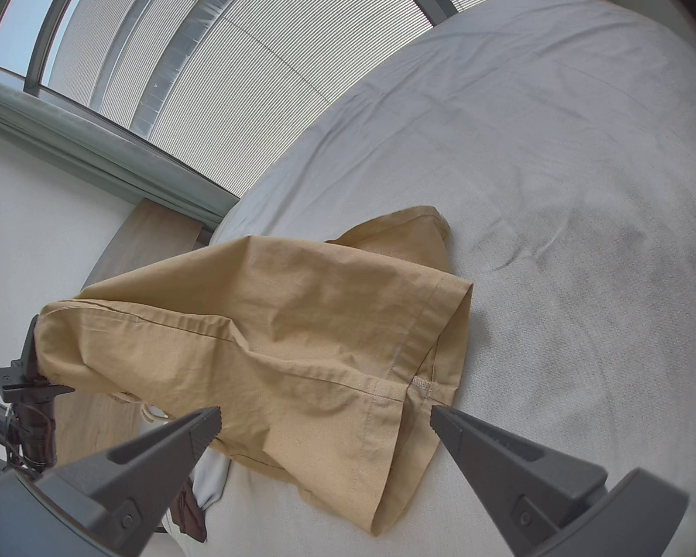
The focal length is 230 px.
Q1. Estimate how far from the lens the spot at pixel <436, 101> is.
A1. 0.326 metres

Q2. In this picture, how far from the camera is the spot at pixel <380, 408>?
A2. 0.139 metres

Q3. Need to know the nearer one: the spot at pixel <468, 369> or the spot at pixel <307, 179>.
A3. the spot at pixel <468, 369>

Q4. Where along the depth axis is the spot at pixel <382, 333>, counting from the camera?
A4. 0.181 metres

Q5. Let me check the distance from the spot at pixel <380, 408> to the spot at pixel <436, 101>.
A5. 0.454 metres

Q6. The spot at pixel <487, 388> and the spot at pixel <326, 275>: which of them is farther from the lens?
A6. the spot at pixel <326, 275>

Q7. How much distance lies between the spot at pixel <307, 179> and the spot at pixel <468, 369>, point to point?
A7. 0.519 metres

